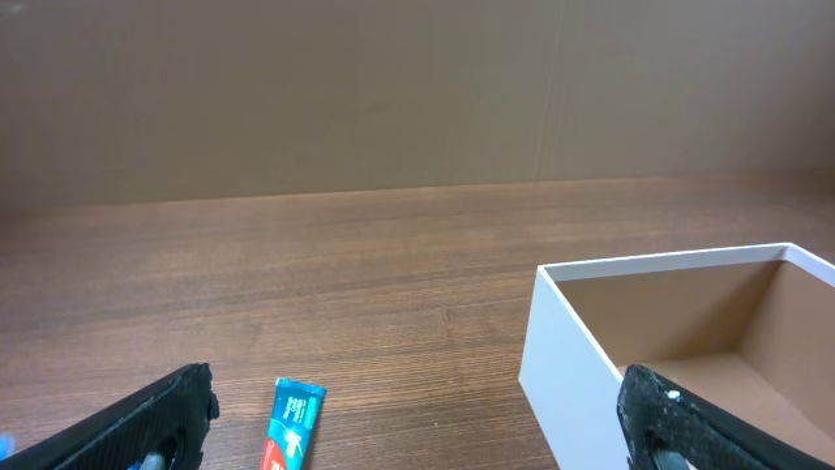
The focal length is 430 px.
For the tool tip to get to the toothpaste tube at (300,397), move it 8.0 cm left, 15.5 cm down and 14.0 cm forward.
